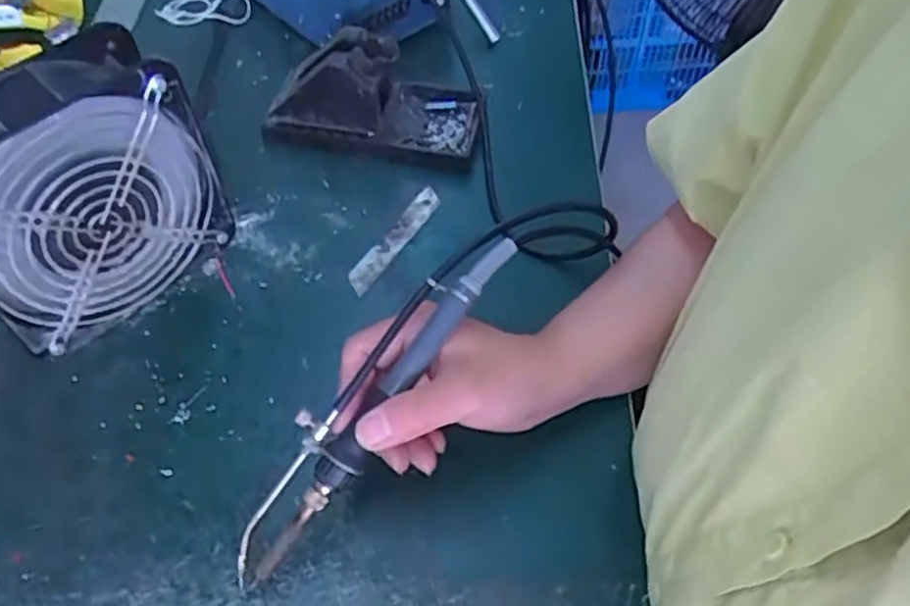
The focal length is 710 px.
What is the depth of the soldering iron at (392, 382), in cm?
34.1
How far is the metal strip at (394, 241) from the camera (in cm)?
48.3
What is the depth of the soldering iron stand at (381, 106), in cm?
51.7
